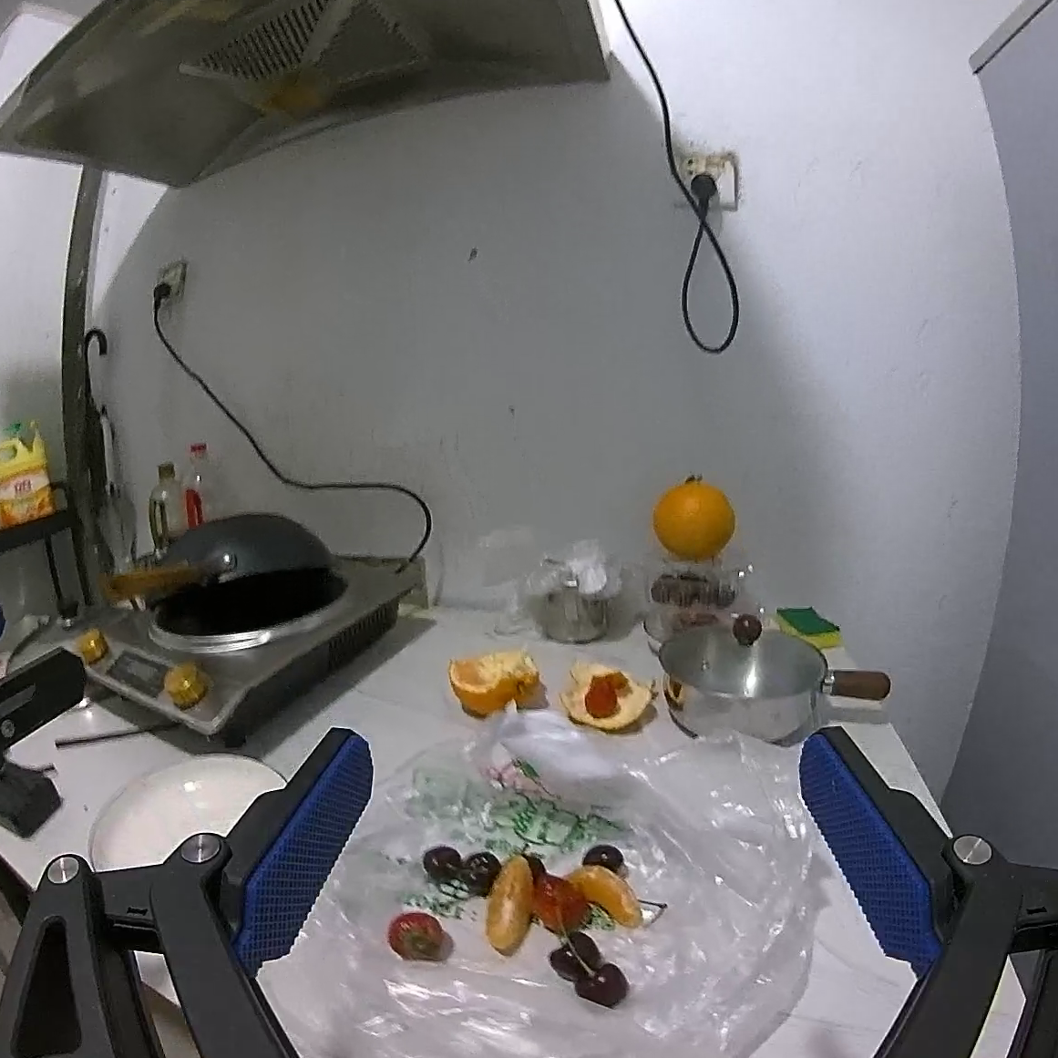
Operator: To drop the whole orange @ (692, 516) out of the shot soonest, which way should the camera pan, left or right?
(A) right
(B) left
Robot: (B) left
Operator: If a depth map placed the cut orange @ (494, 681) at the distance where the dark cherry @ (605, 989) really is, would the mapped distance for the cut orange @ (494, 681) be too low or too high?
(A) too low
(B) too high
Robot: (A) too low
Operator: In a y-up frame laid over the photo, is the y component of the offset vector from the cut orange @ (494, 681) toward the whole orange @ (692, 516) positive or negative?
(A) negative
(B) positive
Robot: (B) positive
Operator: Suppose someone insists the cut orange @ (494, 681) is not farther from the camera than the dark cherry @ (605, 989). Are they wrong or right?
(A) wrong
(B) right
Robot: (A) wrong
